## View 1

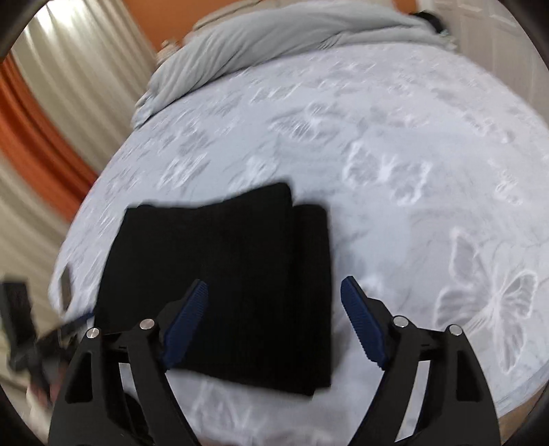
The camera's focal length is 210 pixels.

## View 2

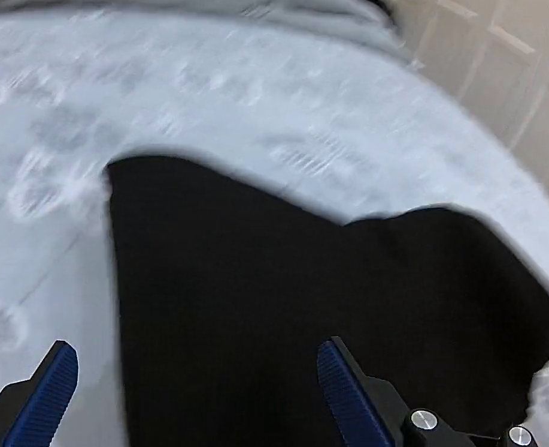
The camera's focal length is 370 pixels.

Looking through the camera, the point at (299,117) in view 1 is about 35.3cm away.
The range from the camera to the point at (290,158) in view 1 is 29.3cm.
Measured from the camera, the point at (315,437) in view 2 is 15.2cm away.
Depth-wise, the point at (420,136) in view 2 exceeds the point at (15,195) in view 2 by 38.6cm.
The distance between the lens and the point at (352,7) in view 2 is 113.5cm.
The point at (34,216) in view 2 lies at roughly 22.5cm from the camera.
